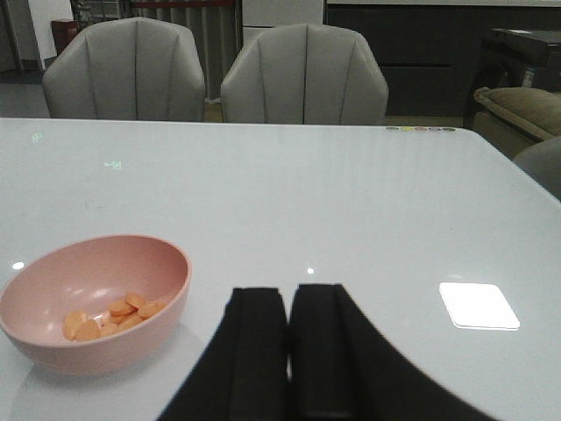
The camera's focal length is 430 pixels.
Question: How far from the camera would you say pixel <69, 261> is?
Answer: 37.9 cm

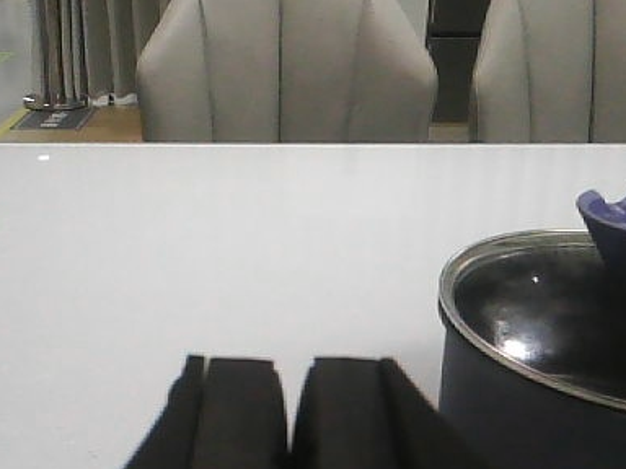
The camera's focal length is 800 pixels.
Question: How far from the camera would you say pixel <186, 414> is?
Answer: 9.4 cm

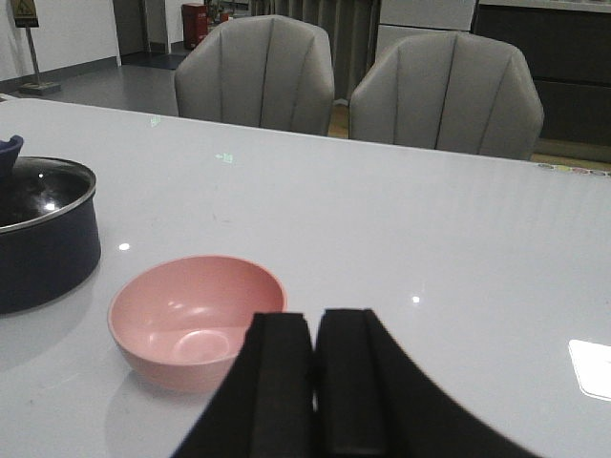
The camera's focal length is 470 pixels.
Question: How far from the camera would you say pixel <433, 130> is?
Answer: 130.3 cm

